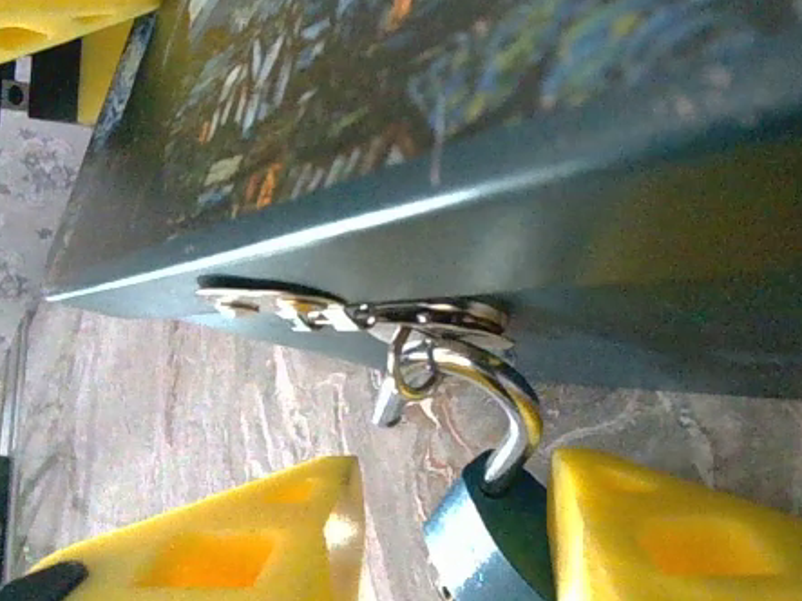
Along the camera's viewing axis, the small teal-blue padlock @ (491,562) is 88 millimetres out.
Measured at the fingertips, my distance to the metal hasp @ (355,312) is 36 millimetres.
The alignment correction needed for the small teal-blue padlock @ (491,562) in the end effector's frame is 4 millimetres right and 5 millimetres down.
